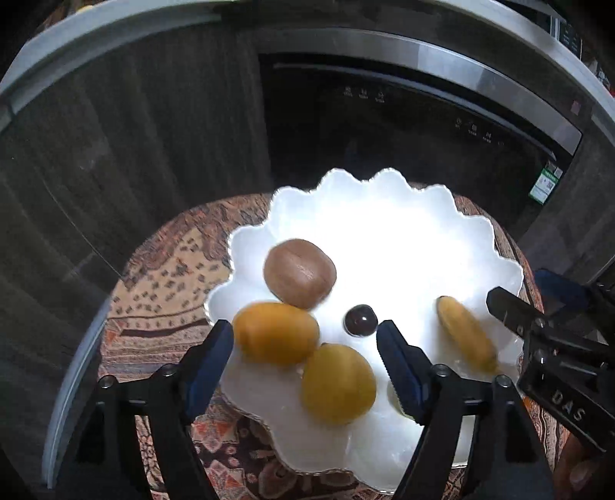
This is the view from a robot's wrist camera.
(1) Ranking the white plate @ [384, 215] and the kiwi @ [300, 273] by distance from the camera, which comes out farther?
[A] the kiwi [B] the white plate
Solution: [B] the white plate
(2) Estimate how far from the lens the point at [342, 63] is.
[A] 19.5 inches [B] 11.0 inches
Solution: [B] 11.0 inches
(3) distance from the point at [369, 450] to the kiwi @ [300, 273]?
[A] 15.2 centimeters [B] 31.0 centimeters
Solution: [A] 15.2 centimeters
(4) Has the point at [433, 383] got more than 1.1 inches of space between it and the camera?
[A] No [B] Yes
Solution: [B] Yes
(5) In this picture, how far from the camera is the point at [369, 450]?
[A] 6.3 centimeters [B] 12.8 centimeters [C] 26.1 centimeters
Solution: [B] 12.8 centimeters
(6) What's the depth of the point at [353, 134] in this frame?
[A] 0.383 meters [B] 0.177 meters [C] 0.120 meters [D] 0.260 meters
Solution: [A] 0.383 meters
